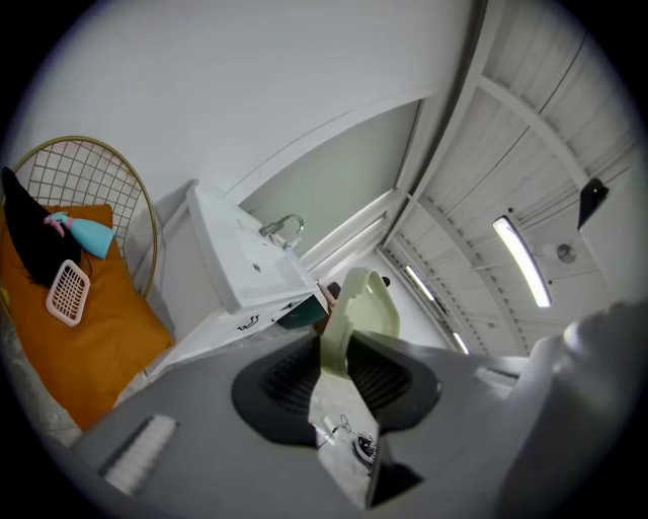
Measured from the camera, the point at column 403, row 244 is one hundred forty-two inches away.
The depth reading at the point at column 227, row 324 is nineteen inches.
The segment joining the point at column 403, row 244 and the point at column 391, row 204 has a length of seventy inches.
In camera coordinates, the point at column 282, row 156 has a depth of twenty-three inches.
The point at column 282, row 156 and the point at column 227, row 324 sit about twenty-nine inches from each other.
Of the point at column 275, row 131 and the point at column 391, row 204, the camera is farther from the point at column 391, row 204.
